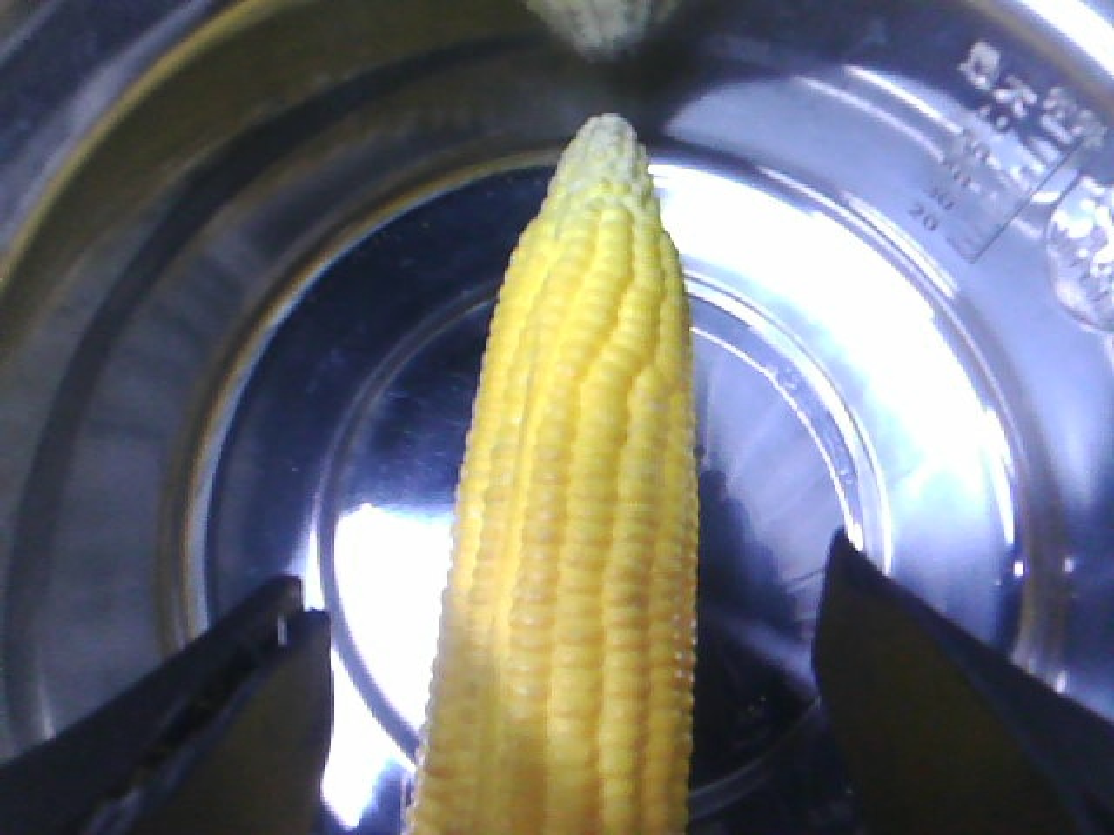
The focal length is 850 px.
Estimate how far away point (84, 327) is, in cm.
16.0
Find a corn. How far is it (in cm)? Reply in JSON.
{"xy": [575, 540], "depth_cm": 15.3}
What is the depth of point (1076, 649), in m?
0.163
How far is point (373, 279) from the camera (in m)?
0.206
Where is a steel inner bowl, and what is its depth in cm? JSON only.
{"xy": [176, 348], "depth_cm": 18.2}
